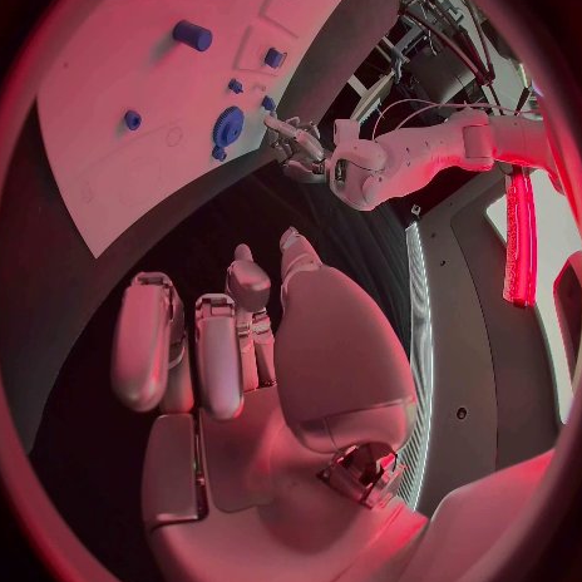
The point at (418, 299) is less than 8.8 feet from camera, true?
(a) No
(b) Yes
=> (b) Yes
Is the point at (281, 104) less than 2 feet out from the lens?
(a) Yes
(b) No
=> (a) Yes
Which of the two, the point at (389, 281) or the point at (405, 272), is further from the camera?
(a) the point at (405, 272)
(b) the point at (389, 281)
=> (a) the point at (405, 272)
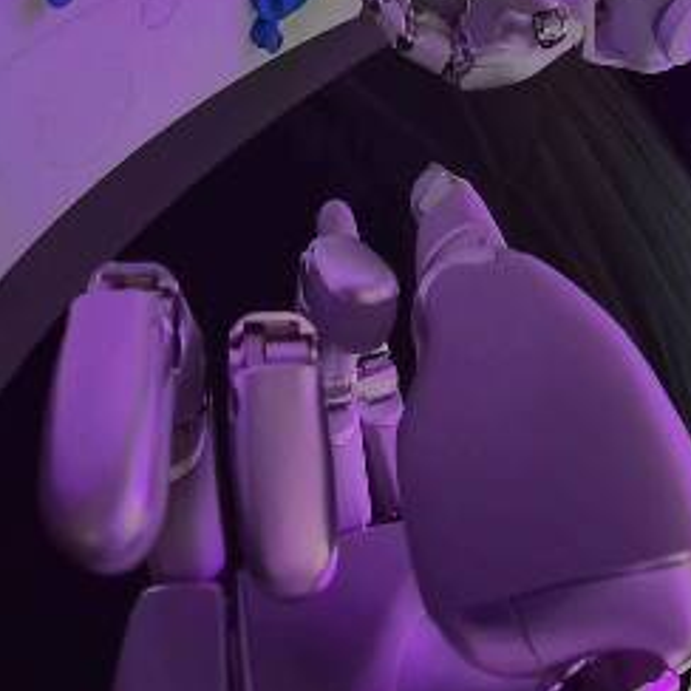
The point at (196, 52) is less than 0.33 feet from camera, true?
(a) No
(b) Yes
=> (a) No
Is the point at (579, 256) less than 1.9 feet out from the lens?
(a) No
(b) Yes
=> (a) No
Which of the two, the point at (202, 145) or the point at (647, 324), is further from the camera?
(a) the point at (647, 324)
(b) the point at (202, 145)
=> (a) the point at (647, 324)
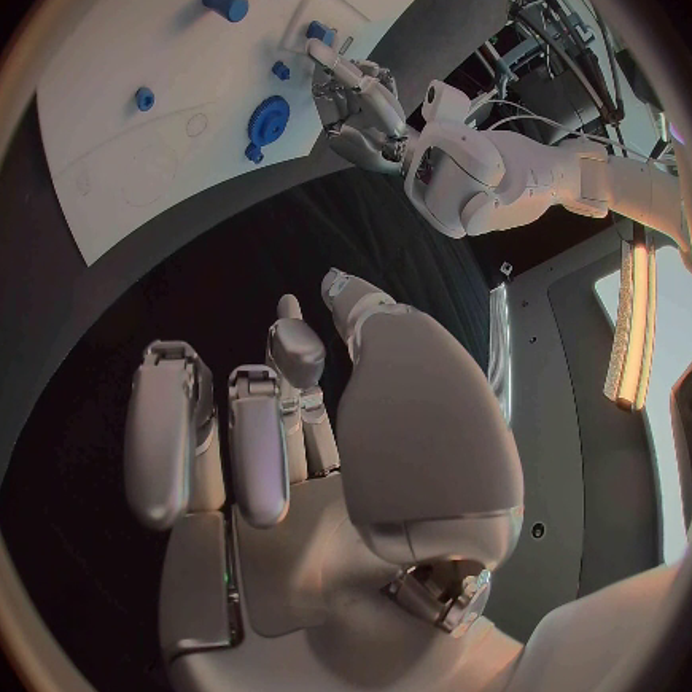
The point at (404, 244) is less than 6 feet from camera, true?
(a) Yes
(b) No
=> (a) Yes
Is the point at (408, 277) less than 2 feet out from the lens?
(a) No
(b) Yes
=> (a) No
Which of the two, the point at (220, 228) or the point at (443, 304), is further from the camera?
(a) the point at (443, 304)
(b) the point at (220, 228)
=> (a) the point at (443, 304)
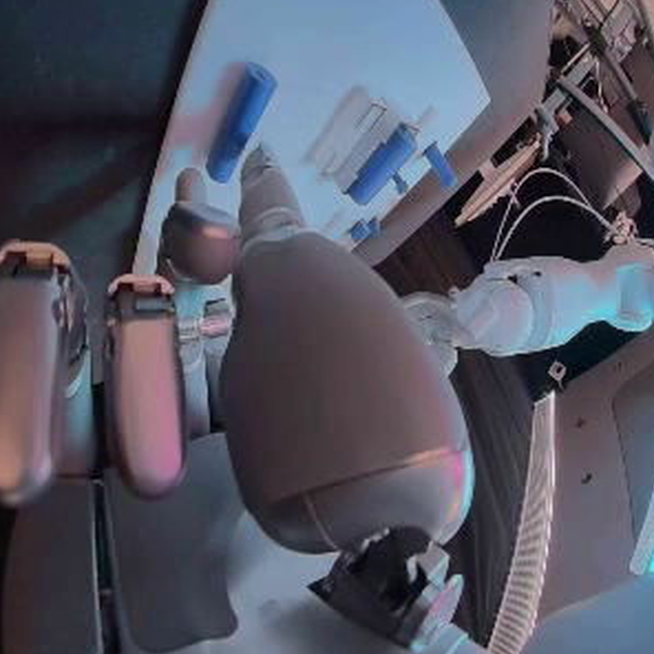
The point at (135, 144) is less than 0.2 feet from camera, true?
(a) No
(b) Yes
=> (a) No
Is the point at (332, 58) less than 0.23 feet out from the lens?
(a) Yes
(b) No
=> (b) No
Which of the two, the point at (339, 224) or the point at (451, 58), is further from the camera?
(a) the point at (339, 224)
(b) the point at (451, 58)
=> (a) the point at (339, 224)
